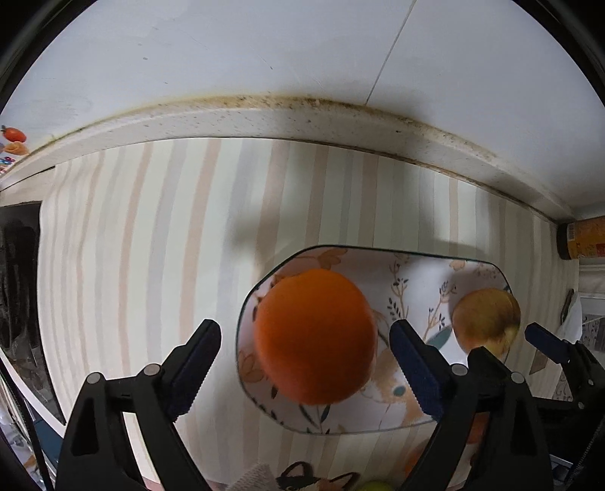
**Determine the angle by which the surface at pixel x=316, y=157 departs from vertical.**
Approximately 90°.

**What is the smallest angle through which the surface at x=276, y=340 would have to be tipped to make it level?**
Approximately 26°.

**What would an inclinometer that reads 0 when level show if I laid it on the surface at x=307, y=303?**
Approximately 30°.

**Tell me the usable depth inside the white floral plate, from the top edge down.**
Approximately 2cm.

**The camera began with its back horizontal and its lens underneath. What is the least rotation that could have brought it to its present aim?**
Approximately 6°.

